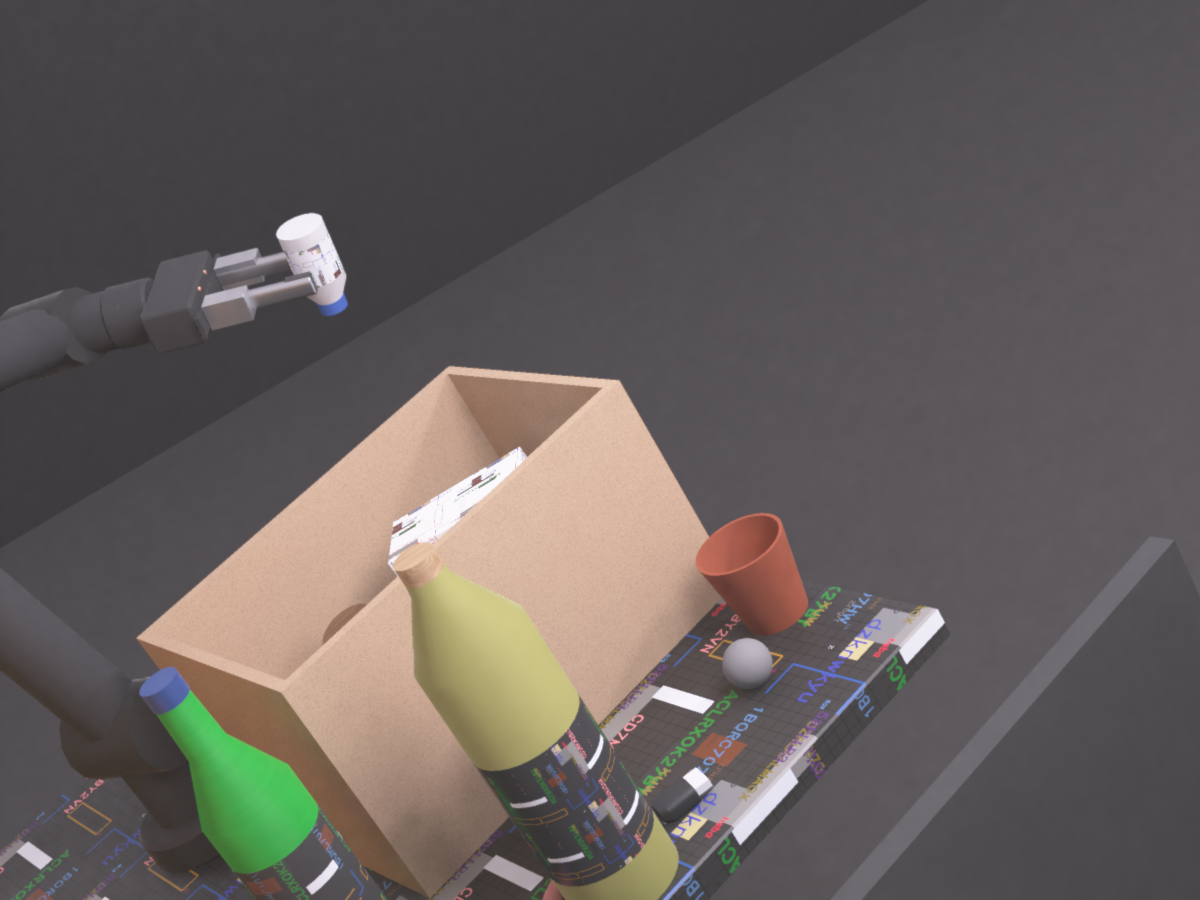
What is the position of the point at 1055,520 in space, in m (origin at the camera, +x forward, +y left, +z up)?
(2.699, -0.615, -0.095)

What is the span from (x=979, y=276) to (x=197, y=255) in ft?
5.447

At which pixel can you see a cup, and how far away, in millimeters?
[755,573], 1594 millimeters

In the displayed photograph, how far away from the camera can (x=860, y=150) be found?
411.0cm

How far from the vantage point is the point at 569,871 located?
140.8 centimetres

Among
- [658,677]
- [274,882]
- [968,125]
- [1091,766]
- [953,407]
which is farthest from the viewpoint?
[968,125]

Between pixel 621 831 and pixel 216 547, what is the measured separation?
108.20 inches

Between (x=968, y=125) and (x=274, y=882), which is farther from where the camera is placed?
(x=968, y=125)

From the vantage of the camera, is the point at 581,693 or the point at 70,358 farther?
the point at 70,358

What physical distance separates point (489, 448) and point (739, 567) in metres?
0.311

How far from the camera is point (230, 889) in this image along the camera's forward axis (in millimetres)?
1715

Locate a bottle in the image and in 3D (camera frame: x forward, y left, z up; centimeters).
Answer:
(257, 808), at (140.5, 24.1, -25.2)

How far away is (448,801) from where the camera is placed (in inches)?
61.65

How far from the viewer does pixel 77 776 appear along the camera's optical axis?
349.1cm

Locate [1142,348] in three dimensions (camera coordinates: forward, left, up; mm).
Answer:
(2951, -800, 150)

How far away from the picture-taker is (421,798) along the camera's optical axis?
1551 millimetres

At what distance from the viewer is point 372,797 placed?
60.00 inches

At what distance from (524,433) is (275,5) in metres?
2.796

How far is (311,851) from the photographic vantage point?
56.29 inches
